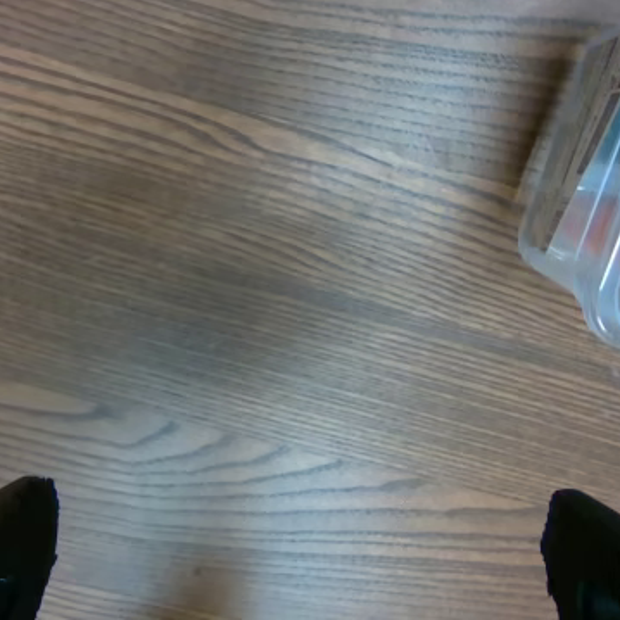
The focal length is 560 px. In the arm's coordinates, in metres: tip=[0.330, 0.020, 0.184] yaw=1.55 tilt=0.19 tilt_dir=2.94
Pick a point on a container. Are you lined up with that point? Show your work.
Container: at (605, 171)
Where the gripper would land: (283, 277)
Gap right in the image ≈ 0.112 m
Gap up in the image ≈ 0.054 m
Image right, in the arm's axes = (cos(yaw), sin(yaw)) = (cos(1.55), sin(1.55)) = (0.021, 1.000)
Image up, in the arm's axes = (-sin(yaw), cos(yaw)) = (-1.000, 0.021)
Move = gap right * image right + gap up * image up = 0.112 * (0.021, 1.000) + 0.054 * (-1.000, 0.021) = (-0.052, 0.113) m
Goal = tip + move = (0.330, 0.020) + (-0.052, 0.113) = (0.278, 0.133) m
Distance to move = sqrt((-0.052)^2 + 0.113^2) = 0.124 m
Lined up (within 0.02 m)? 0.124 >= 0.02, so no
